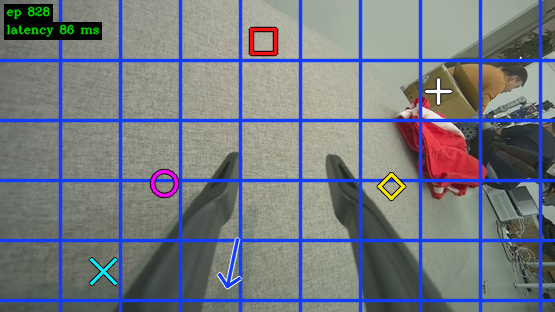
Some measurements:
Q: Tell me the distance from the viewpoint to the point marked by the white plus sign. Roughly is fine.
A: 41 inches
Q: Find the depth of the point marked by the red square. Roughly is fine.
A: 10 inches
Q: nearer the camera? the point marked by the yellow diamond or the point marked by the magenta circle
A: the point marked by the magenta circle
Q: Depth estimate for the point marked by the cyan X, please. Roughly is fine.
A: 4 inches
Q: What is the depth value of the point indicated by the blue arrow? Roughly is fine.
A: 5 inches
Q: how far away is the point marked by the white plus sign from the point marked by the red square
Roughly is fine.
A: 46 inches
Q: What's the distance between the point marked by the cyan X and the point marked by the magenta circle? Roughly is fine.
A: 2 inches
